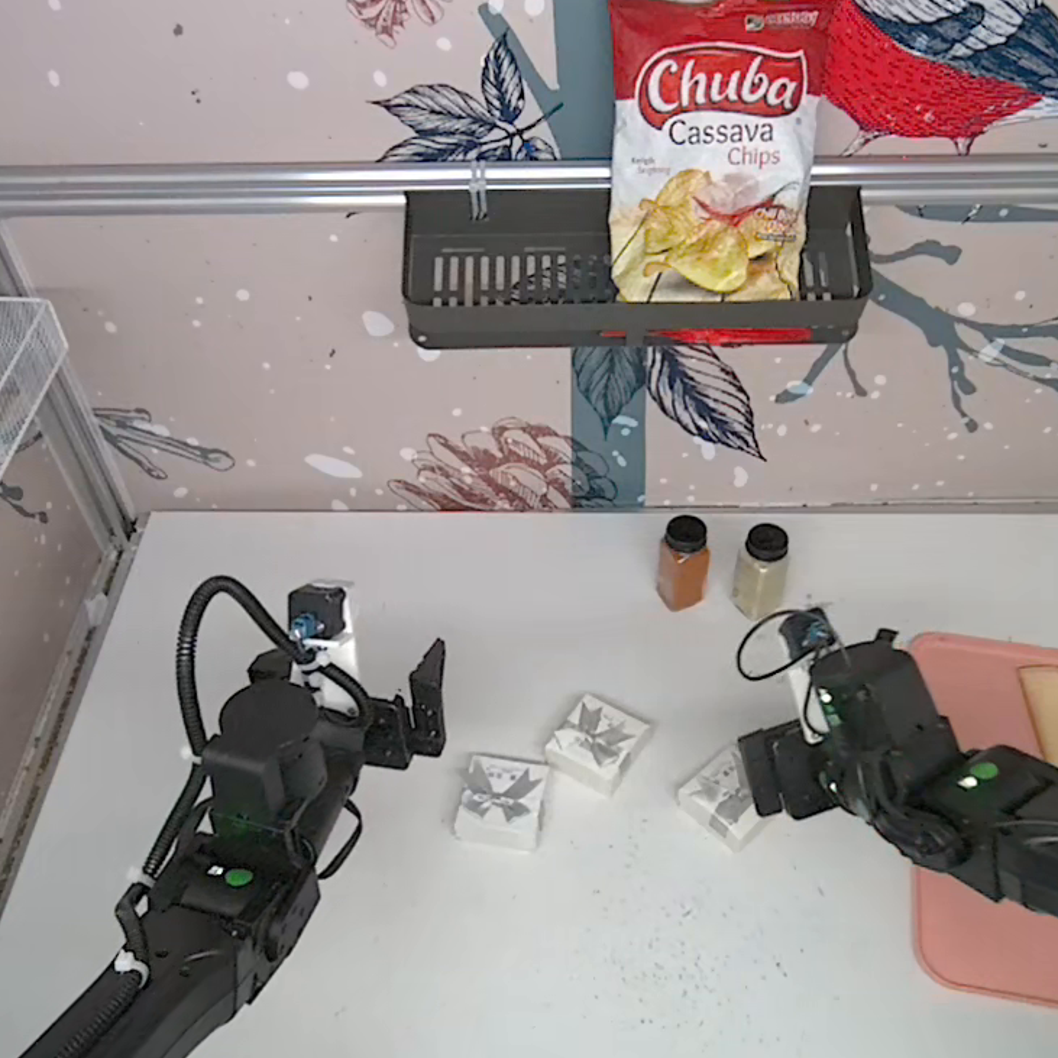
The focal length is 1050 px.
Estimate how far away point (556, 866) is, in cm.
95.5
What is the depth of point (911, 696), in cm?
65.5
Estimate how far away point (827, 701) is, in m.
0.677
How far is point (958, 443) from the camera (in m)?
1.212
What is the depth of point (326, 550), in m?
1.225
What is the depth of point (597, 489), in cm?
125.3
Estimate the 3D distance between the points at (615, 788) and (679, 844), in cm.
7.8
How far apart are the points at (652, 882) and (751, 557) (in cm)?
34.3
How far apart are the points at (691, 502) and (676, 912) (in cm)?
52.6
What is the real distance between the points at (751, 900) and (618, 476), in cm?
52.6
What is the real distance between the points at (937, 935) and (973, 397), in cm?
59.1
